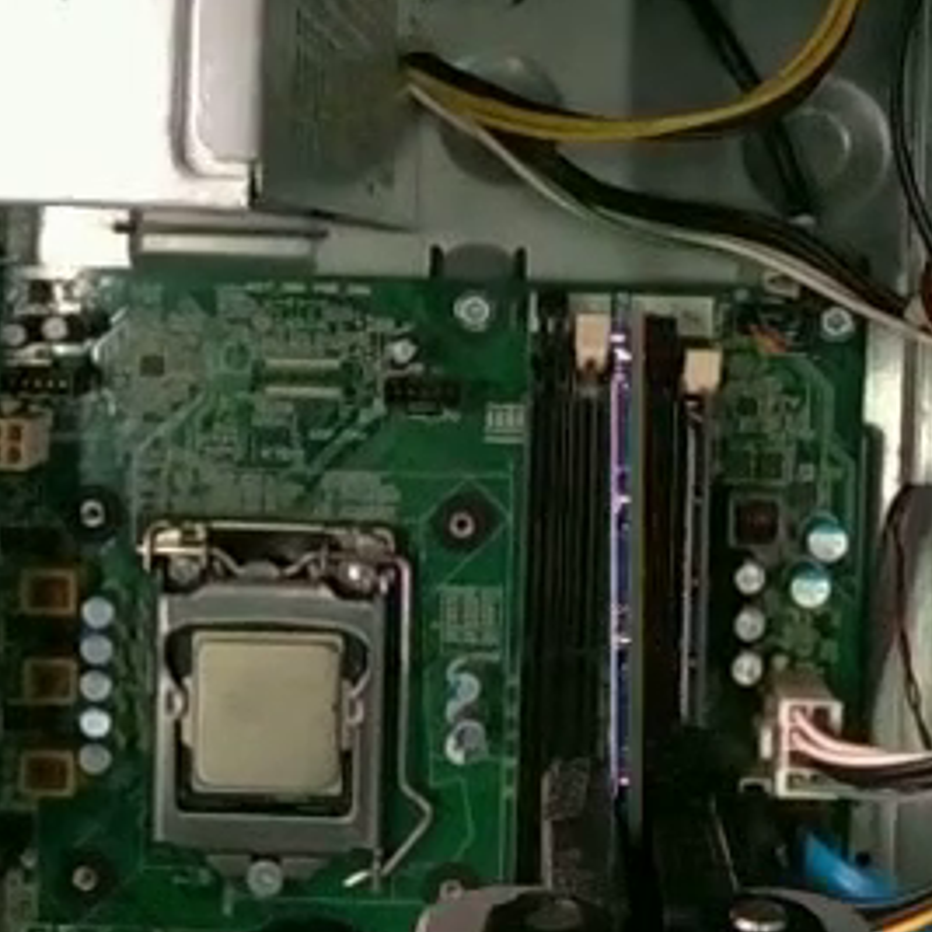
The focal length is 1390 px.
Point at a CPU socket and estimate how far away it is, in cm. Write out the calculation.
Location: (274, 609)
Opposite edges: (272, 528), (272, 856)
Size in the image = 856 - 528 = 328 px
Actual size ≈ 6.5 cm
Distance = focal length · actual size / size in the image = 1390 · 6.5 / 328 = 27.5 cm
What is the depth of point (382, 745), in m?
0.276
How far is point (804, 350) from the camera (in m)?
0.279
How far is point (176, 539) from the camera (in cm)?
27.6
